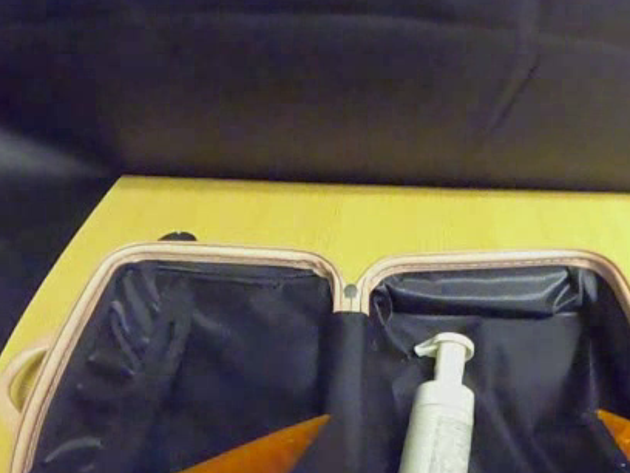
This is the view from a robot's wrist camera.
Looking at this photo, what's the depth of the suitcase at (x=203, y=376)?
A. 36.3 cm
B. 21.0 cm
A
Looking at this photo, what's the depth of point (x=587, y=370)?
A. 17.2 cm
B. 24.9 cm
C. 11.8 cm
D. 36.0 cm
D
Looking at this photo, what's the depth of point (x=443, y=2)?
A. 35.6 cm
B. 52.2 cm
A
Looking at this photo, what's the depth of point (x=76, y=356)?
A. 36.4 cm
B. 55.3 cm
A
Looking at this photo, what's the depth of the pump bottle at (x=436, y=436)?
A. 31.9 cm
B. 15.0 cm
A
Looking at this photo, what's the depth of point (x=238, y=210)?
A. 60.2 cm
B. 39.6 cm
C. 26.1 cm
A
